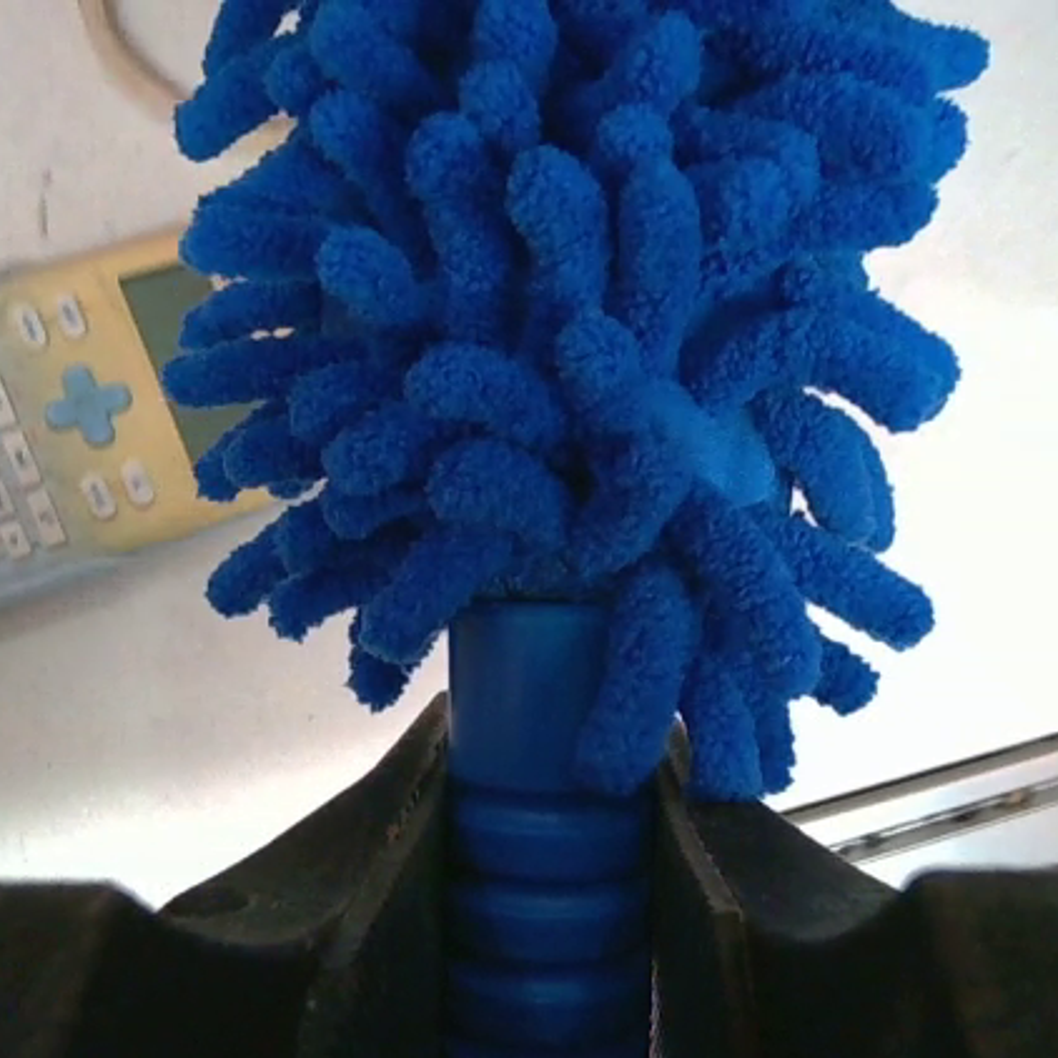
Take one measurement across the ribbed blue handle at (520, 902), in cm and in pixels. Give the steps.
True size: about 2.1 cm
Opposite edges: (450, 902), (645, 902)
Apparent size = 645 - 450 = 195 px
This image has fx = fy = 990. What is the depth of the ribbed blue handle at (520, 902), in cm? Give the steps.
Distance = focal length * true size / apparent size = 990 * 2.1 / 195 = 10.7 cm
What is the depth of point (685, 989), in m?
0.089
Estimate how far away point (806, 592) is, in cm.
11.0
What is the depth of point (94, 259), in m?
0.258
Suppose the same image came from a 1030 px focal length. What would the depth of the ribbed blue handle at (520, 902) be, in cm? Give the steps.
Distance = focal length * true size / apparent size = 1030 * 2.1 / 195 = 11.1 cm
